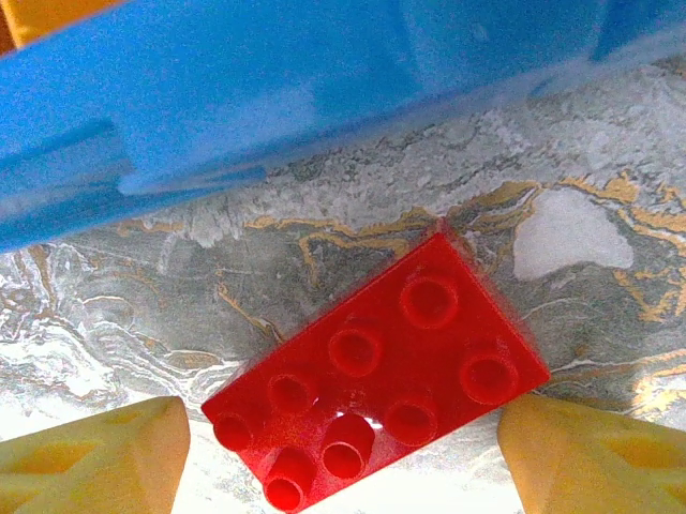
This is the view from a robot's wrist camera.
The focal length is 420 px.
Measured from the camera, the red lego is 3 inches away.
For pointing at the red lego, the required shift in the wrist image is up.
